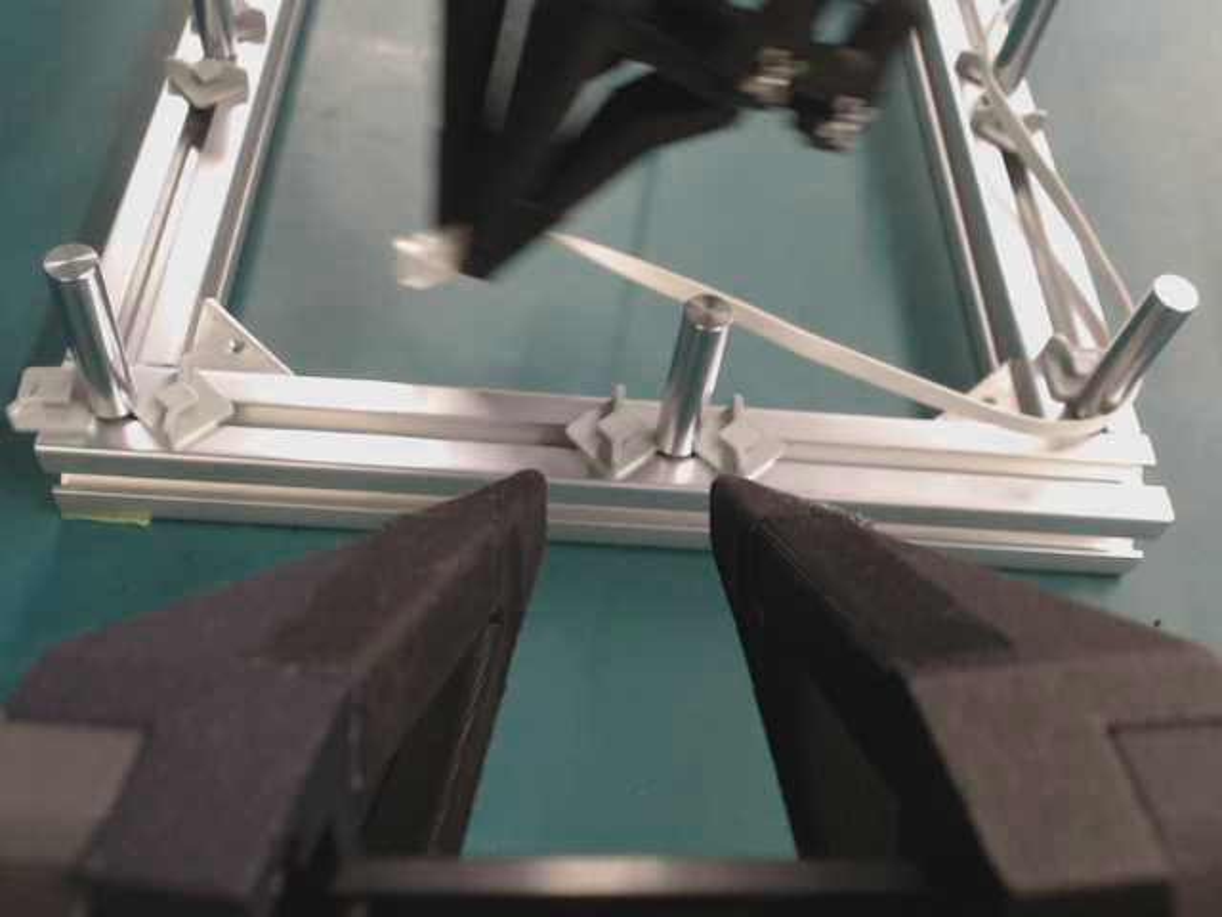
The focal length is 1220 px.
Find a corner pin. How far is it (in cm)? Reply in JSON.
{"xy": [86, 325], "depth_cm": 28.6}
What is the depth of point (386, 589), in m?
0.091
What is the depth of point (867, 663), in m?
0.081
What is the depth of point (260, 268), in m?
0.384
